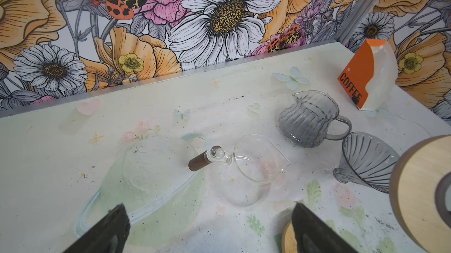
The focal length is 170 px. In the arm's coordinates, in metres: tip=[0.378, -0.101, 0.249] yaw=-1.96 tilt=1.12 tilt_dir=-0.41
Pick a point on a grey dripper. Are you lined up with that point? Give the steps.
Grey dripper: at (368, 164)
Going straight down, the gripper lands at: (200, 242)
Offset right in the picture ≈ 0.333 m
Offset up in the picture ≈ 0.119 m
Picture right, in the arm's axes = (cos(yaw), sin(yaw)) = (cos(-1.96), sin(-1.96)) = (-0.379, -0.925)
Picture up, in the arm's axes = (-sin(yaw), cos(yaw)) = (0.925, -0.379)
Move = offset right · picture right + offset up · picture up = 0.333 · (-0.379, -0.925) + 0.119 · (0.925, -0.379) = (-0.016, -0.353) m
New position = tip + move = (0.378, -0.101) + (-0.016, -0.353) = (0.362, -0.454) m
Length of the move = √((-0.016)² + (-0.353)²) = 0.353 m
Lined up (within 0.02 m)? 0.353 ≥ 0.02, so no
